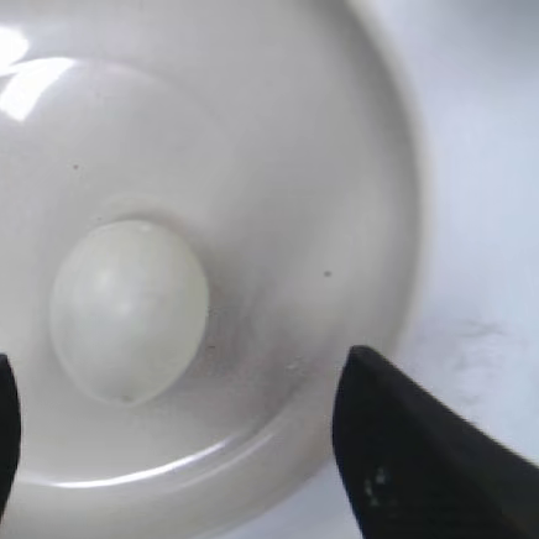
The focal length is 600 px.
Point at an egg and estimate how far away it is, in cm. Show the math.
Position in the image: (130, 310)
Opposite edges: (52, 290), (203, 333)
Size in pixels = √((203 - 52)² + (333 - 290)²) = 157 px
Actual size ≈ 5.8 cm
Distance from the camera = focal length × actual size / size in pixels = 600 × 5.8 / 157 = 22.2 cm
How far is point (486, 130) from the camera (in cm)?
21.2
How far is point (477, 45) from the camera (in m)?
0.202
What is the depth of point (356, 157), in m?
0.214
